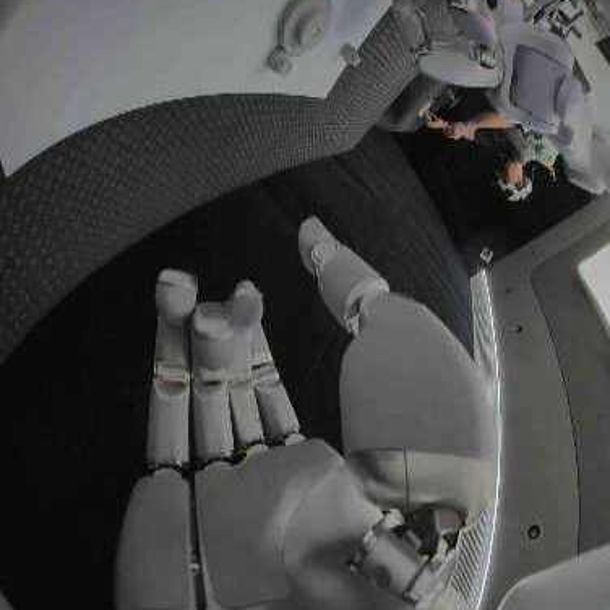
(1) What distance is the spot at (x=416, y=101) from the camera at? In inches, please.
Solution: 41.1 in.
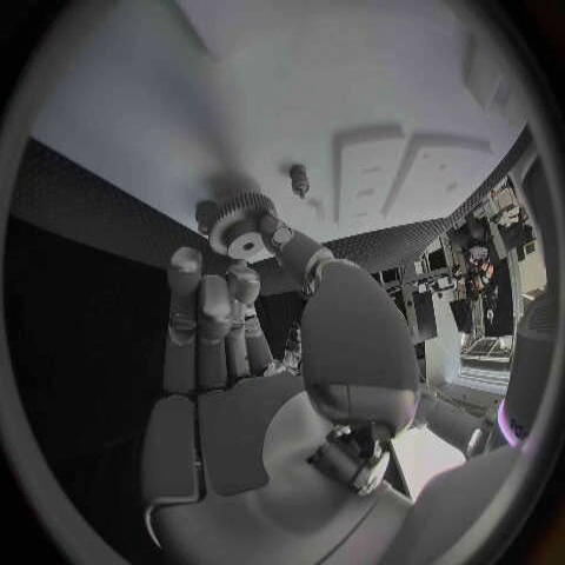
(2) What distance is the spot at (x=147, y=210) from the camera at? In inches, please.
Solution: 4.7 in.
